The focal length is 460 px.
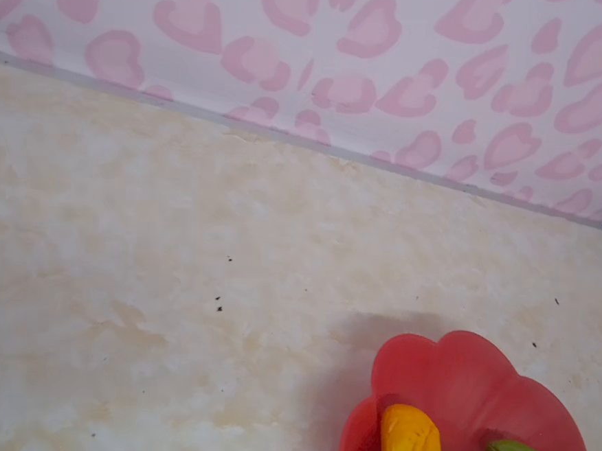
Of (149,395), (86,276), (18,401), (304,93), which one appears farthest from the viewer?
(304,93)

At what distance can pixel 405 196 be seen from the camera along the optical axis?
0.576 m

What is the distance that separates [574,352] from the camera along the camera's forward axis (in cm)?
54.5

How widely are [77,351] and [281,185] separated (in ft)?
0.846

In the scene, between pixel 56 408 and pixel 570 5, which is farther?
pixel 570 5

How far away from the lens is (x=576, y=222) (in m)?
0.724

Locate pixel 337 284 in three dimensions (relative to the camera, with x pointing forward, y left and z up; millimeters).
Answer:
(446, -33, -56)

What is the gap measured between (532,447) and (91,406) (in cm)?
36.8

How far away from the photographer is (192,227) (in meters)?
0.410

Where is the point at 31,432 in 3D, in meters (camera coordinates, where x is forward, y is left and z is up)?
(0.266, 0.167, -0.121)

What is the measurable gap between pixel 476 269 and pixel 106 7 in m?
0.466

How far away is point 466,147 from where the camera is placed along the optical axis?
63.4 centimetres

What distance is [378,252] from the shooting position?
49.7 cm

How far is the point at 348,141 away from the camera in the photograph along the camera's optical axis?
598 millimetres

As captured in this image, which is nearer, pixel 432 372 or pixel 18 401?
pixel 18 401

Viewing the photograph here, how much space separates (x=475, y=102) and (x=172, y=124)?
1.168 ft

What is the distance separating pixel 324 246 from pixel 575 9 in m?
0.343

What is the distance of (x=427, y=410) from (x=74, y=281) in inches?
12.17

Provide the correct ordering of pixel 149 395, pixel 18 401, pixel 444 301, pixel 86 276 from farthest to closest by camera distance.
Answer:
pixel 444 301 > pixel 86 276 > pixel 149 395 > pixel 18 401

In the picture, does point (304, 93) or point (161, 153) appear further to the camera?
point (304, 93)

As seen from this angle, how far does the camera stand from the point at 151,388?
0.313 metres

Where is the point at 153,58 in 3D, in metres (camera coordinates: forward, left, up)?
(0.484, 0.152, 0.156)

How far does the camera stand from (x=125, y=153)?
0.426 m
